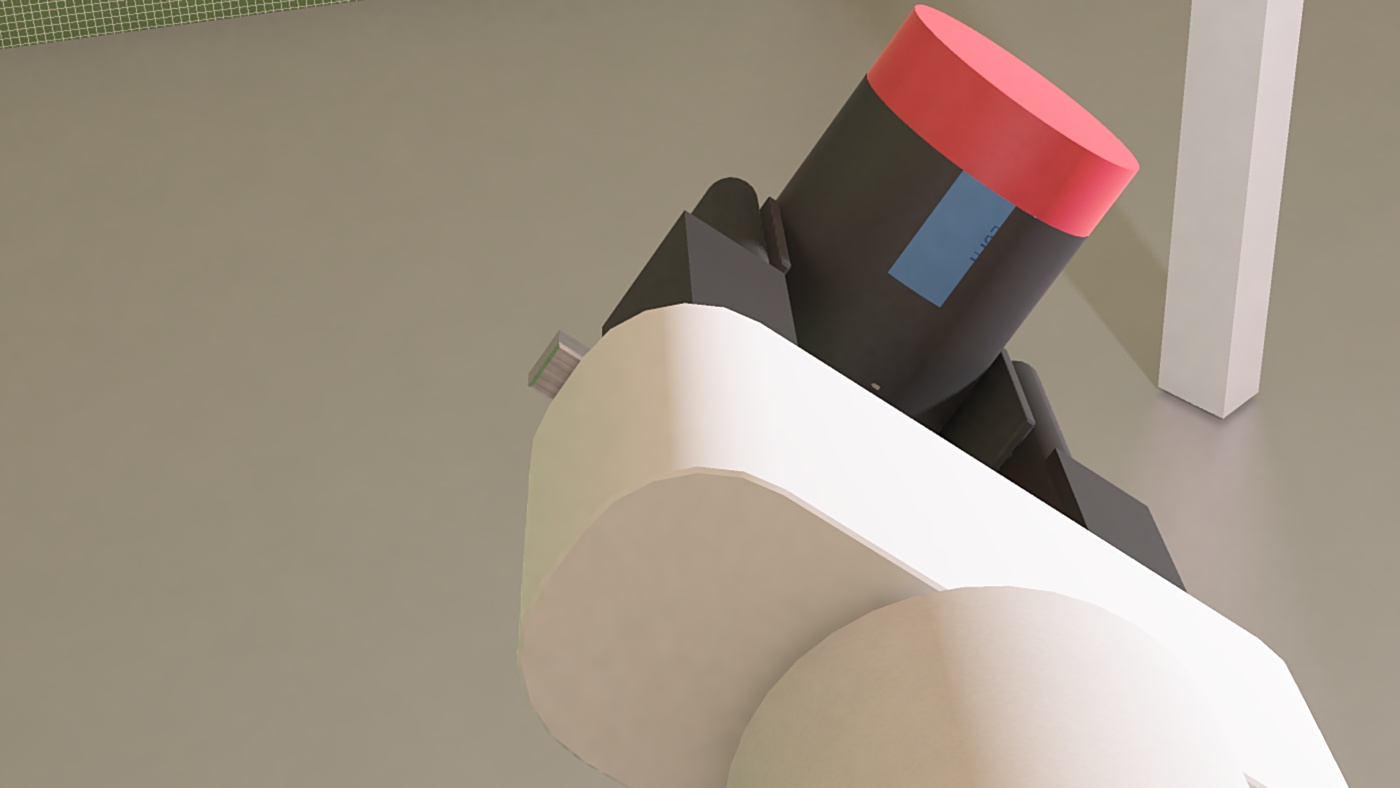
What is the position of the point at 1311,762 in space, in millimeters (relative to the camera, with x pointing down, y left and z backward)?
(49, -82, -363)

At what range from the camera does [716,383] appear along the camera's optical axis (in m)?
0.350

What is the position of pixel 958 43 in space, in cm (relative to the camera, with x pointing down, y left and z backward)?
(-6.3, -4.6, -48.6)

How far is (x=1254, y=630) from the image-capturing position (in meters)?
1.900

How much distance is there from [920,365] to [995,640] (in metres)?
0.177

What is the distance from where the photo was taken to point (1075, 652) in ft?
1.024

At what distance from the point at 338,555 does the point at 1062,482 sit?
157.9 centimetres

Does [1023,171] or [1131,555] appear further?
[1023,171]

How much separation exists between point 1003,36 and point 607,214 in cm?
47.3

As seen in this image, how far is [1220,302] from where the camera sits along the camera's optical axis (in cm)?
203.7

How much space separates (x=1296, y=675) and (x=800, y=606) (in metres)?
1.591

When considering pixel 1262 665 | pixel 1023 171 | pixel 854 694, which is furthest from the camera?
pixel 1023 171

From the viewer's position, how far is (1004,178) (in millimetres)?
473

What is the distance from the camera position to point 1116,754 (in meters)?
0.290

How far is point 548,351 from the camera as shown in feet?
1.258

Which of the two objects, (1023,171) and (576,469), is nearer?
(576,469)

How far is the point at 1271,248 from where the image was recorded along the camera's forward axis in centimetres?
203.2

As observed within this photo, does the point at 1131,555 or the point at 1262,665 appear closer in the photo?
the point at 1262,665

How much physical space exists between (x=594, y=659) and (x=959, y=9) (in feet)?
7.709

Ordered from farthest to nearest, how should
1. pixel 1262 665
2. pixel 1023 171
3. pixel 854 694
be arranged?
1. pixel 1023 171
2. pixel 1262 665
3. pixel 854 694

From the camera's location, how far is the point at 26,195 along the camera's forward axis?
2409mm

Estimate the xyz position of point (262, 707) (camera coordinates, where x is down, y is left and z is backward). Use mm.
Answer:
(216, 301, -1867)

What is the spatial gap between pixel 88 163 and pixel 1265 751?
7.223ft
